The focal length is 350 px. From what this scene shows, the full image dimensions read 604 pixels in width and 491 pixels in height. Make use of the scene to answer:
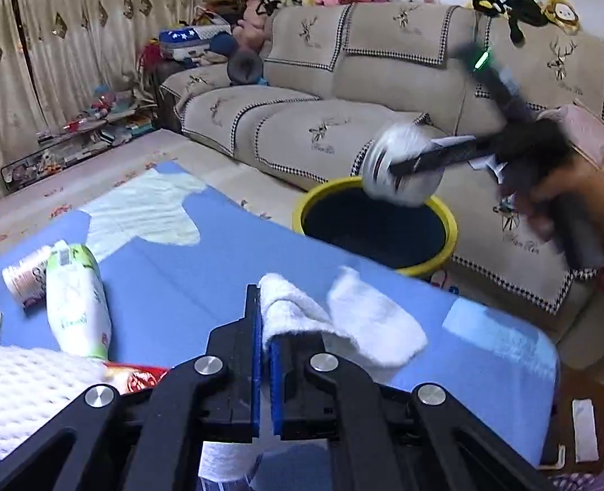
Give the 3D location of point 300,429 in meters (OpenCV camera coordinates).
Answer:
(0.001, 0.041, 0.069)

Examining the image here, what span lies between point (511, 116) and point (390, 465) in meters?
0.264

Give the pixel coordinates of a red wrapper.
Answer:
(138, 380)

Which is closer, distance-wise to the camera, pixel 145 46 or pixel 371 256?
pixel 371 256

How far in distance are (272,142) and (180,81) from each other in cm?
101.6

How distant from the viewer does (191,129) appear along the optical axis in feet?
6.376

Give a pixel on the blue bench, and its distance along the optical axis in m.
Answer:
[177,259], 0.353 m

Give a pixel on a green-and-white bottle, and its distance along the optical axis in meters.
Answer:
(77, 299), 0.236 meters

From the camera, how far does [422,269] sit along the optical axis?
0.397 metres

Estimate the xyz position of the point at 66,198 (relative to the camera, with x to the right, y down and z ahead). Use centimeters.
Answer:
(-131.5, -24.5, 160.2)

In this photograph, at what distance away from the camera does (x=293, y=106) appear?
1.575 m

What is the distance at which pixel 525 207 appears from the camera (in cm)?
25.3

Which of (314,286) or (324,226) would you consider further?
(324,226)

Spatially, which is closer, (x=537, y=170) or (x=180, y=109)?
(x=537, y=170)

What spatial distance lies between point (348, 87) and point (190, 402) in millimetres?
1866

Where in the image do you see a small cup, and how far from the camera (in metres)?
(29, 276), 0.270 metres

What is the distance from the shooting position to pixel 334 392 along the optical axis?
2.89 inches

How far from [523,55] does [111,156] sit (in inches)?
95.93

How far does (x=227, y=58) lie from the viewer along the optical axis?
81.71 inches

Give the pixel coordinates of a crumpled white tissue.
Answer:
[351,321]

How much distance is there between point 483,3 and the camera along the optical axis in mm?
1159

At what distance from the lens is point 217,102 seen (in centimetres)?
174.7
